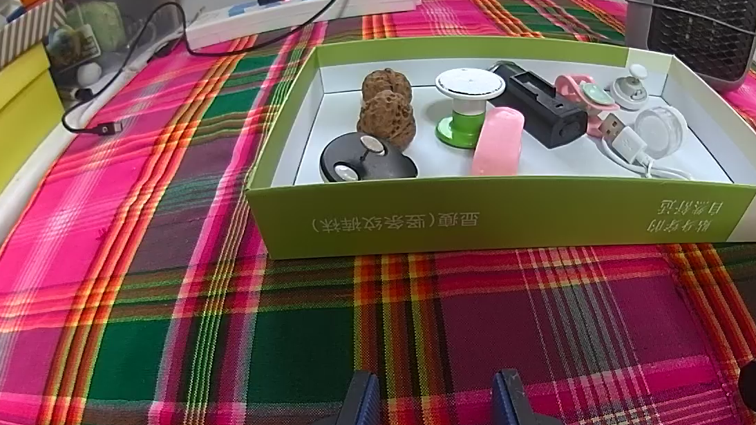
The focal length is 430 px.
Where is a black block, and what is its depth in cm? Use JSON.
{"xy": [539, 101], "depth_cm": 20.3}
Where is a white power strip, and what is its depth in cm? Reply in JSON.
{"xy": [303, 10], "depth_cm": 36.1}
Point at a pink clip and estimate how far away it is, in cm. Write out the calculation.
Location: (499, 141)
Endpoints: (478, 139), (521, 146)
Span in the image = sqrt((521 - 478)^2 + (146 - 139)^2) = 44 px
Physical span ≈ 1.8 cm
Depth = focal length * physical span / span in the image = 430 * 1.8 / 44 = 17.6 cm
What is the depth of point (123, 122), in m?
0.26
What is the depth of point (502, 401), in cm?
10.6
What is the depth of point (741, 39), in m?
0.23
